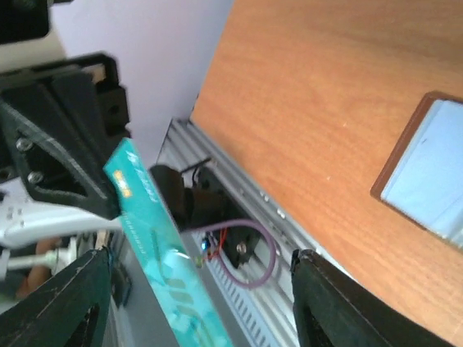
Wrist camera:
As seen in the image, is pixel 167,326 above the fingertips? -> No.
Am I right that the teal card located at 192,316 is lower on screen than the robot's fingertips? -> Yes.
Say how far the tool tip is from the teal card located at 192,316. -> Approximately 1.2 inches.
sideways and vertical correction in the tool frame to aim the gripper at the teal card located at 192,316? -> Left by 0.1 inches, down by 1.2 inches.
